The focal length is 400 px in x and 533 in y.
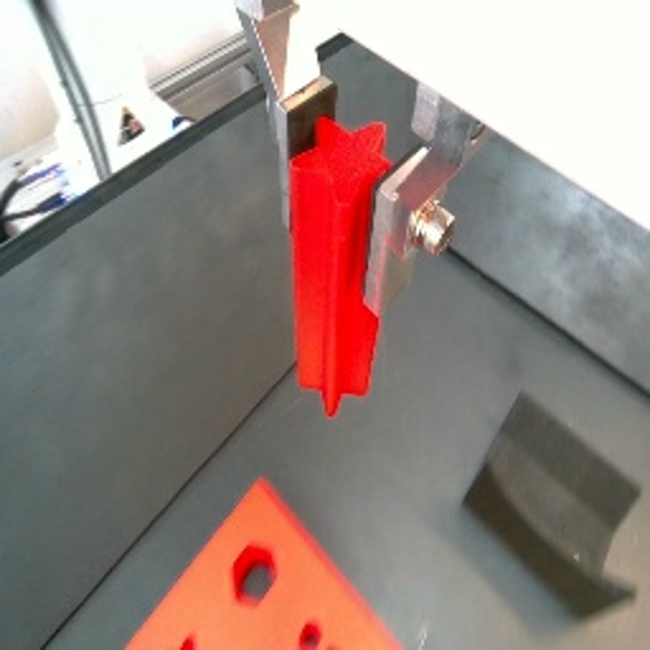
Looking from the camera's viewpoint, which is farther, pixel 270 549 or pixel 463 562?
pixel 463 562

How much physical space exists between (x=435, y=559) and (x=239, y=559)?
0.180 meters

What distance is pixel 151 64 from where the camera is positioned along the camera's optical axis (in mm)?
857

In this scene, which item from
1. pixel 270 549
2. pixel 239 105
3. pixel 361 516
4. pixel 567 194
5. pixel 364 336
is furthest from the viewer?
pixel 567 194

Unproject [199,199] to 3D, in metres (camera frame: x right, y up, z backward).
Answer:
(-0.119, 0.097, -0.399)

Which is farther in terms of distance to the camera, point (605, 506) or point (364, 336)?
point (605, 506)

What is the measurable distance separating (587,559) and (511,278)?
25.9 centimetres

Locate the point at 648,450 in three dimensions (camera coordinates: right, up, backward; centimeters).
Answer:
(35.4, -9.8, -42.0)

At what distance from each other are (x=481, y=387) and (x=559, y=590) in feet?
0.548

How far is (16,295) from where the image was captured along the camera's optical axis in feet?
1.044

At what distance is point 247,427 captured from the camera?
0.431 m

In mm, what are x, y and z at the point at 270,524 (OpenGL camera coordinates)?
(-39, -124, -334)

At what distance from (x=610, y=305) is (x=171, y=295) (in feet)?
1.609

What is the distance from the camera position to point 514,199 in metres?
0.513

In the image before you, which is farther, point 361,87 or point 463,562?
point 361,87

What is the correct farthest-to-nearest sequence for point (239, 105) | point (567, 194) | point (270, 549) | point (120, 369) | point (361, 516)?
point (567, 194)
point (239, 105)
point (361, 516)
point (120, 369)
point (270, 549)

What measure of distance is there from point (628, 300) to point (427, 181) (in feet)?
1.567

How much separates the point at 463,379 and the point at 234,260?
278 millimetres

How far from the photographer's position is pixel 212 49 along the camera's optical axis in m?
0.870

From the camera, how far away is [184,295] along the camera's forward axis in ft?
1.286

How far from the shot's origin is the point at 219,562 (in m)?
0.320

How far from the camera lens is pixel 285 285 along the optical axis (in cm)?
45.4

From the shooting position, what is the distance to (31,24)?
0.409m
